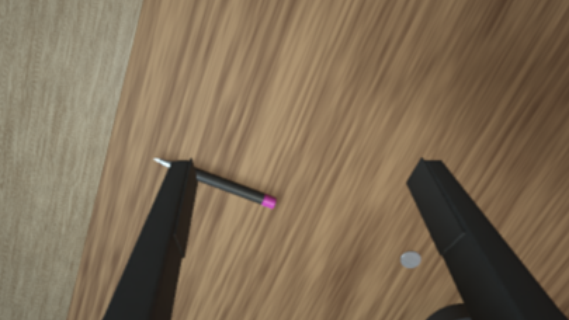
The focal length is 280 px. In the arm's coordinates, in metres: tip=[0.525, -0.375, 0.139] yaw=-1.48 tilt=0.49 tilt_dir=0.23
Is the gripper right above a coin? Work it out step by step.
Coin: at (410, 258)
Going straight down, the gripper lands at: (287, 92)
Error right in the image ~ 0.136 m
Error up in the image ~ -0.173 m
Image right, in the arm's axes = (cos(yaw), sin(yaw)) = (cos(-1.48), sin(-1.48)) = (0.091, -0.996)
Image up, in the arm's axes = (-sin(yaw), cos(yaw)) = (0.996, 0.091)
Move = error right * image right + error up * image up = 0.136 * (0.091, -0.996) + (-0.173) * (0.996, 0.091) = (-0.160, -0.151) m
Goal = tip + move = (0.525, -0.375) + (-0.160, -0.151) = (0.365, -0.526) m
Length of the move = sqrt((-0.160)**2 + (-0.151)**2) = 0.220 m
Lined up (within 0.02 m)? 0.220 >= 0.02, so no
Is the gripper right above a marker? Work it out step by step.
Marker: at (231, 187)
Going straight down, the gripper lands at: (287, 92)
Error right in the image ~ -0.052 m
Error up in the image ~ -0.093 m
Image right, in the arm's axes = (cos(yaw), sin(yaw)) = (cos(-1.48), sin(-1.48)) = (0.091, -0.996)
Image up, in the arm's axes = (-sin(yaw), cos(yaw)) = (0.996, 0.091)
Move = error right * image right + error up * image up = -0.052 * (0.091, -0.996) + (-0.093) * (0.996, 0.091) = (-0.097, 0.043) m
Goal = tip + move = (0.525, -0.375) + (-0.097, 0.043) = (0.428, -0.332) m
Length of the move = sqrt((-0.097)**2 + 0.043**2) = 0.106 m
Lined up (within 0.02 m)? 0.106 >= 0.02, so no
